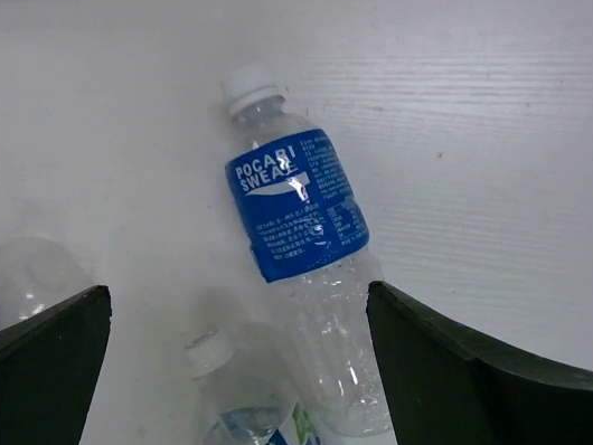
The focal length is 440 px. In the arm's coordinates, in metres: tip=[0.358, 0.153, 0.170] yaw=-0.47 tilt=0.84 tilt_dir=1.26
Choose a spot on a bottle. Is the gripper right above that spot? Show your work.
Bottle: pixel (302, 218)
Going straight down, the gripper lands at: (274, 263)
Gap right in the picture ~ 0.016 m
Gap up in the picture ~ 0.024 m
Picture right, in the arm's axes = (cos(yaw), sin(yaw)) = (cos(-0.47), sin(-0.47)) = (0.892, -0.453)
Picture up, in the arm's axes = (-sin(yaw), cos(yaw)) = (0.453, 0.892)
Move = gap right * picture right + gap up * picture up = 0.016 * (0.892, -0.453) + 0.024 * (0.453, 0.892) = (0.025, 0.014) m
Target = tip + move = (0.358, 0.153) + (0.025, 0.014) = (0.383, 0.167) m
Distance to move = sqrt(0.025**2 + 0.014**2) = 0.029 m
Lined up (within 0.02 m)? 0.029 >= 0.02, so no
